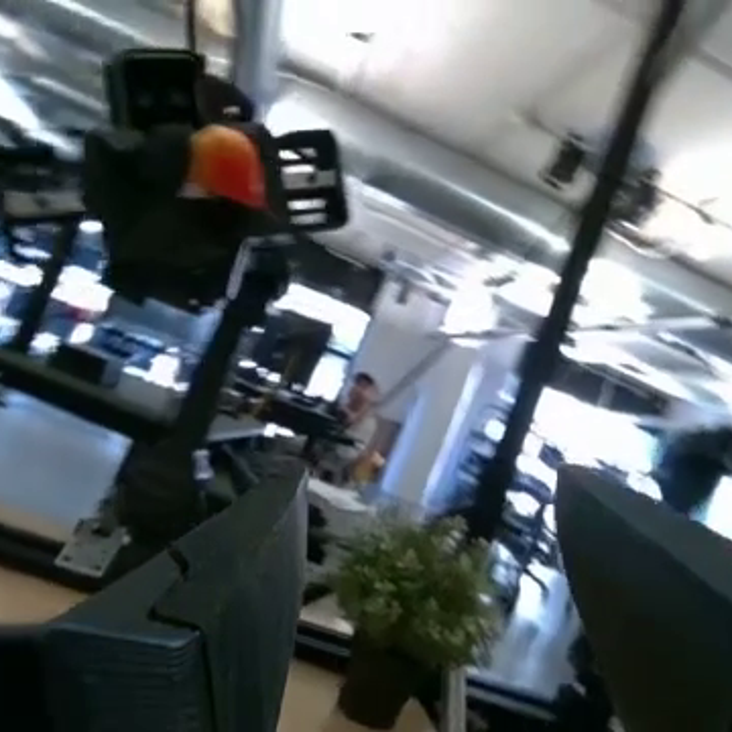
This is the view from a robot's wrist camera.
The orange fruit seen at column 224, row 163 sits 27.4 centimeters from the camera.
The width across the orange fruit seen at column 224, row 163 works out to 3.2 centimeters.
